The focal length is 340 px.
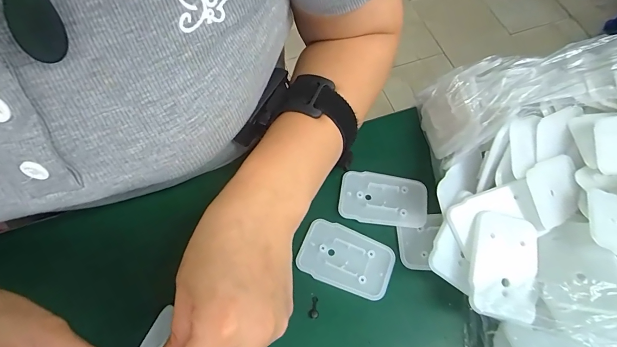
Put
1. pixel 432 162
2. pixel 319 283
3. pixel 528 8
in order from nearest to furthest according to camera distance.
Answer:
pixel 319 283 → pixel 432 162 → pixel 528 8

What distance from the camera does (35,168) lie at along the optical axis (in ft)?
0.515

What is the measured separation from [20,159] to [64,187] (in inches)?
0.95

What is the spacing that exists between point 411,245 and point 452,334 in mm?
66

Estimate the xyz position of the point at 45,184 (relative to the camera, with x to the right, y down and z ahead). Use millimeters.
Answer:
(-128, 5, 167)

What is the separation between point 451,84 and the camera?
291 mm

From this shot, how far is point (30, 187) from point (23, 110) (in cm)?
4.4

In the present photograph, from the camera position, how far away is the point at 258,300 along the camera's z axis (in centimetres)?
17.3

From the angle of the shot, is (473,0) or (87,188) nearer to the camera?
(87,188)

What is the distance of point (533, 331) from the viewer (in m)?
0.209

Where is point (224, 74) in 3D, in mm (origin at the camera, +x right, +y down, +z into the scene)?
(-44, -52, 180)

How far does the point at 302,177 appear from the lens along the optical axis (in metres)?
0.217

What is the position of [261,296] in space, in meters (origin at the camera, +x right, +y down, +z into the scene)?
(-0.024, 0.063, 0.176)

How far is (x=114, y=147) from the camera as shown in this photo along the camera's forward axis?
0.168m

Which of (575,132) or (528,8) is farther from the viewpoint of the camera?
(528,8)

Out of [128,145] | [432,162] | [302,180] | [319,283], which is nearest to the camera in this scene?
[128,145]

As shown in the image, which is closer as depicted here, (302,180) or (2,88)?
(2,88)

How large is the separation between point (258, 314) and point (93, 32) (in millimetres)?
146

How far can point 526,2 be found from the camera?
1.297m

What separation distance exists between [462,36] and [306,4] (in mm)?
1459

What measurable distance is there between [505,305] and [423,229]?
0.074 metres

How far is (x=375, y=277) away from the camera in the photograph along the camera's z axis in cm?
25.6

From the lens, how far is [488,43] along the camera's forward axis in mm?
1339
